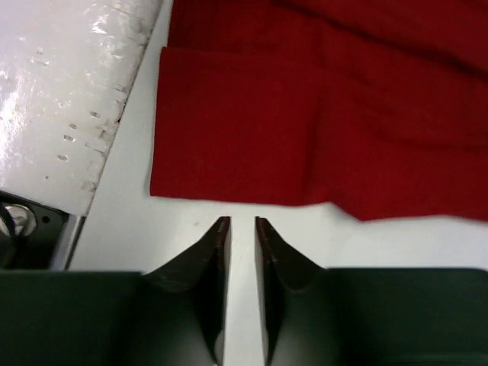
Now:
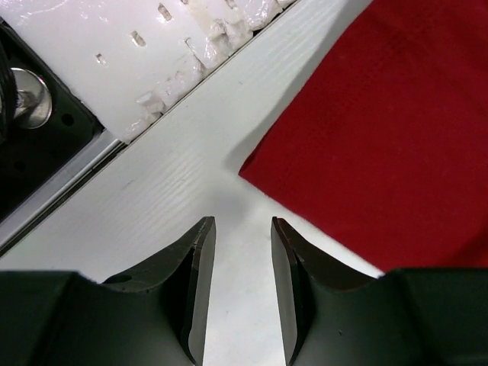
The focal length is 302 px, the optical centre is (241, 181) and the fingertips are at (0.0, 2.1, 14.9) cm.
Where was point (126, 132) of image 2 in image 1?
[81, 208]
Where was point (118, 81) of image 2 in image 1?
[62, 184]
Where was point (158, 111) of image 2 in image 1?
[92, 188]
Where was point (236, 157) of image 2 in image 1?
[146, 187]
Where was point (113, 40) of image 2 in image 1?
[50, 165]
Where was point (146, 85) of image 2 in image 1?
[78, 178]
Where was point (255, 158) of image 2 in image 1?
[154, 181]
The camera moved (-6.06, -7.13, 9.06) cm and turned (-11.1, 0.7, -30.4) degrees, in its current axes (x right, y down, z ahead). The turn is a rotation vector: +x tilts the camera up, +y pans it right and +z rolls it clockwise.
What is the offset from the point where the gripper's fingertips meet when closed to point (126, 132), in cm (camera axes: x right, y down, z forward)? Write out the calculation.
Same point in image 1: (81, 208)
Lens distortion: small
With the camera's turn undone = (81, 208) rotated by (11.1, -0.7, 30.4) degrees = (96, 63)
Disparity in y = 63 - 132 = -69 px
Pixels from centre = 63 - 181 = -118 px
Depth = (focal length · move down - pixels from centre · move ahead) / disparity = (302 · (-7.13) - (-118) · 9.06) / (-69) = (-2153.26 - (-1069.08)) / (-69) = -1084.18 / (-69) = 15.7 cm
Right of the camera = (x - centre x) · depth / focal length = (126 - 241) · 15.7 / 302 = -6.0 cm
Down from the camera = (y - centre y) · depth / focal length = (132 - 181) · 15.7 / 302 = -2.5 cm
Offset = (right, down, depth) - fingertips = (-6.0, -2.5, 15.7) - (0.0, 2.1, 14.9) = (-6.0, -4.6, 0.8) cm
Between the fingers? no
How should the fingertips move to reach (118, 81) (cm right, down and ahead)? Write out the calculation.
Same point in image 1: (62, 184)
Lens distortion: small
With the camera's turn undone = (62, 184) rotated by (11.1, -0.7, 30.4) degrees = (89, 29)
Disparity in y = 29 - 81 = -52 px
Pixels from centre = 29 - 181 = -152 px
Depth = (focal length · move down - pixels from centre · move ahead) / disparity = (302 · (-7.13) - (-152) · 9.06) / (-52) = (-2153.26 - (-1377.12)) / (-52) = -776.14 / (-52) = 14.9 cm
Right of the camera = (x - centre x) · depth / focal length = (118 - 241) · 14.9 / 302 = -6.1 cm
Down from the camera = (y - centre y) · depth / focal length = (81 - 181) · 14.9 / 302 = -4.9 cm
Offset = (right, down, depth) - fingertips = (-6.1, -4.9, 14.9) - (0.0, 2.1, 14.9) = (-6.1, -7.0, 0.0) cm
Between the fingers? no
